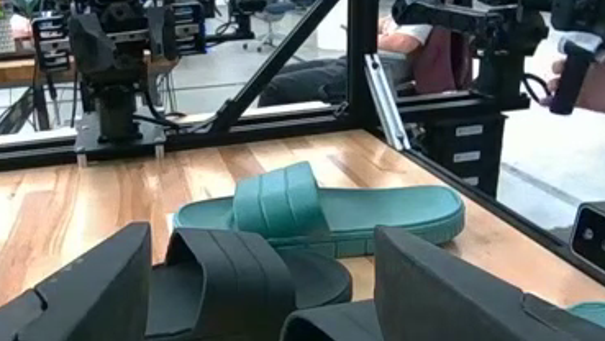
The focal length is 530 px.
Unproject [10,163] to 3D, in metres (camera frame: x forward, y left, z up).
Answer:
(0.723, 0.427, 0.010)

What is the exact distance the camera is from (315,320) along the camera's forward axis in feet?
0.986

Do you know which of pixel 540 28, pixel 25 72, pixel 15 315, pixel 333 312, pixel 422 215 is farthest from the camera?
pixel 25 72

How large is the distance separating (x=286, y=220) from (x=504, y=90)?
0.606 m

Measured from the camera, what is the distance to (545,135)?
3.907 meters

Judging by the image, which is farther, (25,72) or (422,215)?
(25,72)

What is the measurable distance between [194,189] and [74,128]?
13.05 inches

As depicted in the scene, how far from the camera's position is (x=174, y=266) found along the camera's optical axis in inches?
16.43

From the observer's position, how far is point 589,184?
312.7 cm

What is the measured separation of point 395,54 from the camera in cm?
272.1

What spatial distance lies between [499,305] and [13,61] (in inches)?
81.54

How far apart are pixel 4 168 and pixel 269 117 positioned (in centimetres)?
41.8

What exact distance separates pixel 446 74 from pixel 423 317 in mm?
2828

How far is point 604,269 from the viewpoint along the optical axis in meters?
0.459

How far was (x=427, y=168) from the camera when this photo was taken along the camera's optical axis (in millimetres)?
714

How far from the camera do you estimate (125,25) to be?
1.882 ft

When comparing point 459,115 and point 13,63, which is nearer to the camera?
point 459,115

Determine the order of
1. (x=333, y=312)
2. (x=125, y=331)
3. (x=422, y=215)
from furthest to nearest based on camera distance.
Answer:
(x=422, y=215) > (x=333, y=312) > (x=125, y=331)

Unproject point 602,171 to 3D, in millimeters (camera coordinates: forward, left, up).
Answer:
(3301, -1684, -1)

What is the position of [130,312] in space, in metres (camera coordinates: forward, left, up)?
(0.087, 0.029, -0.024)

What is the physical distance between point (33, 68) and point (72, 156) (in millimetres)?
1211

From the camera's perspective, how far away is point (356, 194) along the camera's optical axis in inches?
21.24

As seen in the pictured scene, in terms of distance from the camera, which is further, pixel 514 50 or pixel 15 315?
pixel 514 50
